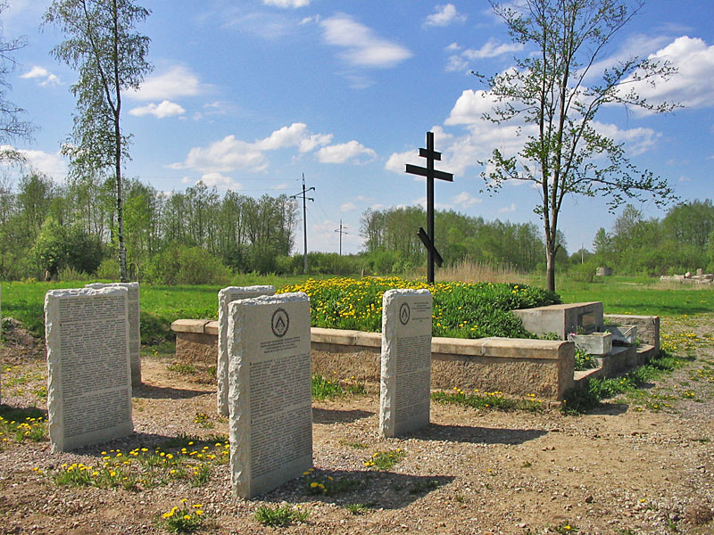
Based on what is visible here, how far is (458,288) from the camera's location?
1051cm

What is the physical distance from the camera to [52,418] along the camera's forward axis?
5324 millimetres

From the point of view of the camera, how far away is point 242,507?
3945mm

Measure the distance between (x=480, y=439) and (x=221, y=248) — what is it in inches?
1311

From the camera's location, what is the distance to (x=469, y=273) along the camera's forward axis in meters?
15.0

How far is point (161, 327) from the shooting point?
13.0m

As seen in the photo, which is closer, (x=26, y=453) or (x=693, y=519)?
(x=693, y=519)

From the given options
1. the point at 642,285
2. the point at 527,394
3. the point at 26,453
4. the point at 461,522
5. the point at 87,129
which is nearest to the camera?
the point at 461,522

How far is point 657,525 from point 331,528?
209 cm

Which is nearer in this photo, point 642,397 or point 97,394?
point 97,394

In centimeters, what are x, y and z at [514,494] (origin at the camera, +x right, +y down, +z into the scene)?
(115, 166, 413)

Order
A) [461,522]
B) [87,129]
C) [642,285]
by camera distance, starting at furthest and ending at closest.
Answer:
[642,285] > [87,129] > [461,522]

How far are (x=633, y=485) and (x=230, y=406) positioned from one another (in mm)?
3083

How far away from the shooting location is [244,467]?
411 centimetres

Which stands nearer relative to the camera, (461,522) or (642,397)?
(461,522)

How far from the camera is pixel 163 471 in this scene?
4641 millimetres

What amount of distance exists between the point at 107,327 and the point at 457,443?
3714 mm

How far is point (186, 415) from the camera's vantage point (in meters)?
6.70

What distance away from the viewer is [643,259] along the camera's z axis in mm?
41094

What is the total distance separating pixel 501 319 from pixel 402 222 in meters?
31.0

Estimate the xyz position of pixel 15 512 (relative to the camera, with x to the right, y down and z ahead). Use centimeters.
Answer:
(-231, 166, 384)

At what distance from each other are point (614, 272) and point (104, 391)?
43.5 m

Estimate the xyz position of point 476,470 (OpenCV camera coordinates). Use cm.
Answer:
(98, 166, 464)
